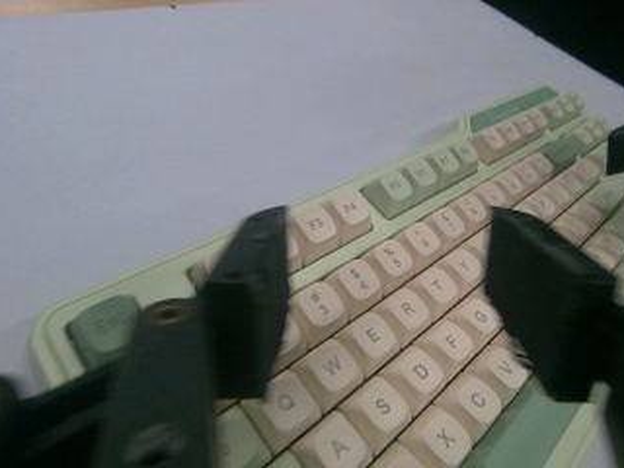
(1) Please tell me the depth of the spot at pixel (295, 211) as seen from the camera. Give it in inches.
Solution: 6.5 in
(2) Need depth of the keyboard at (439, 264) from the camera. Give it in inches.
Solution: 6.6 in
(3) Range to the spot at pixel (28, 256) in inches?
Solution: 6.6 in
(4) Which is further into the scene, the spot at pixel (53, 135) or the spot at pixel (568, 406)?
Solution: the spot at pixel (53, 135)
(5) So which is further, the spot at pixel (248, 28) or the spot at pixel (474, 299)?
Solution: the spot at pixel (248, 28)
(6) How far is the spot at pixel (186, 244) from where the picture was taken in inches?
Solution: 7.3 in
(7) Can you estimate how far the spot at pixel (248, 28) is from the keyboard at (439, 264) in inches?
Solution: 10.2 in
